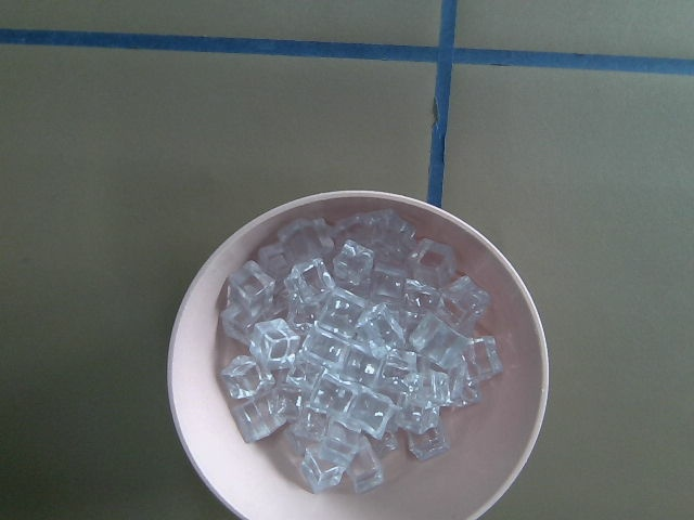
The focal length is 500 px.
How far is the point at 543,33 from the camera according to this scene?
0.336 m

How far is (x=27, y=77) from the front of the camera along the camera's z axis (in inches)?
13.70

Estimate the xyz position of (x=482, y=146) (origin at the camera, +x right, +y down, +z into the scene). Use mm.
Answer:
(92, -77, 345)

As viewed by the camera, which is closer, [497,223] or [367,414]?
[367,414]

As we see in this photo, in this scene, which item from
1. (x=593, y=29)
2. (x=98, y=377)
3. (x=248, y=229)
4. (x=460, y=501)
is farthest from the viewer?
(x=98, y=377)

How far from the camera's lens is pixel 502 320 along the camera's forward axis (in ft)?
0.978

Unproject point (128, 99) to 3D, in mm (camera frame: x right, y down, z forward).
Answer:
(-153, -111, 348)

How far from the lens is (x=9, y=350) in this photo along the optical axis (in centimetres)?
36.9

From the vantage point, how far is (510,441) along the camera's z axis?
0.280 meters

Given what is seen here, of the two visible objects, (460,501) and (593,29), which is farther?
(593,29)

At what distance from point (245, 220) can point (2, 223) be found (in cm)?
17.6

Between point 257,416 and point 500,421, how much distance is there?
0.486 feet

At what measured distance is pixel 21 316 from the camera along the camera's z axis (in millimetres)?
366

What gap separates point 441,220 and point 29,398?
1.087ft

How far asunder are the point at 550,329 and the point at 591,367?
0.135ft

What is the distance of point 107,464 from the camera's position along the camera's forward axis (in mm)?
376

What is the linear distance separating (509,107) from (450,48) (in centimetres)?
5.7

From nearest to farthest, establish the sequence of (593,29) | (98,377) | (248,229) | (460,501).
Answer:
(248,229)
(460,501)
(593,29)
(98,377)

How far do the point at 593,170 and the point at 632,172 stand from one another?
0.027 meters

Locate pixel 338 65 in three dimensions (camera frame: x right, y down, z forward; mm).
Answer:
(-6, -132, 342)

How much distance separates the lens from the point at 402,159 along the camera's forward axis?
1.139 feet

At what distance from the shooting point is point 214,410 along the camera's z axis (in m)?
0.302

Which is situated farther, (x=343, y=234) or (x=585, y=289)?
(x=585, y=289)
